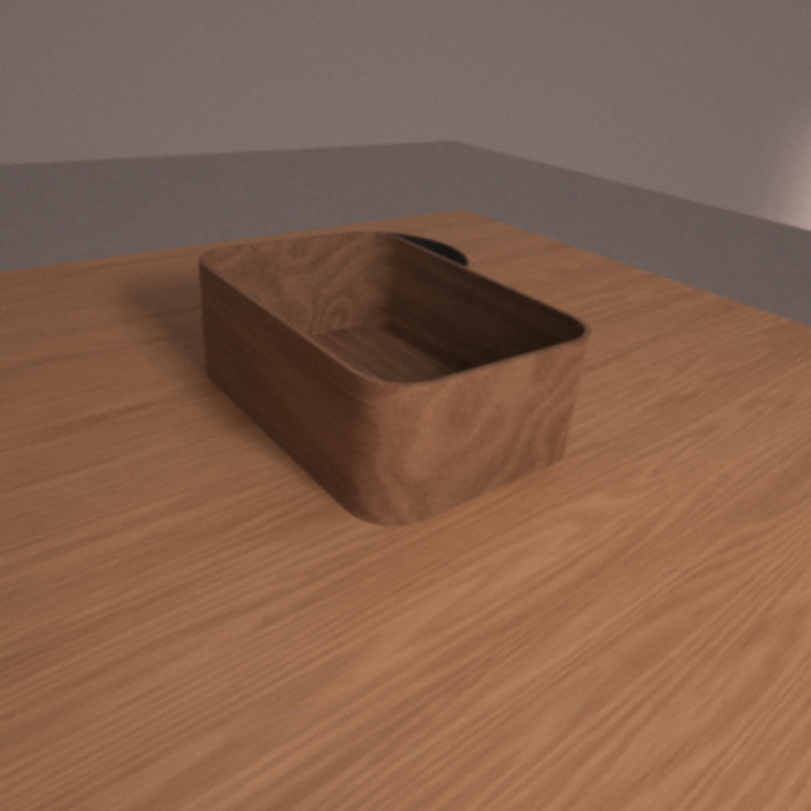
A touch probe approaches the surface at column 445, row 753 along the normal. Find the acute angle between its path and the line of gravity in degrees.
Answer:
0°.
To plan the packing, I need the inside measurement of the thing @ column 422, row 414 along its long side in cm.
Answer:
15cm.
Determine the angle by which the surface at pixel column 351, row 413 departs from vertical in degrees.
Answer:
0°.
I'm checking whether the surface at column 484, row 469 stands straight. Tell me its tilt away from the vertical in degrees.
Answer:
0°.
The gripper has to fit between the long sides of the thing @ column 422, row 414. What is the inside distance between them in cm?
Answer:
10cm.
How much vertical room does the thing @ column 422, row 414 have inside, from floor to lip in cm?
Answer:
5cm.
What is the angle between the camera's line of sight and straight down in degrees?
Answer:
61°.
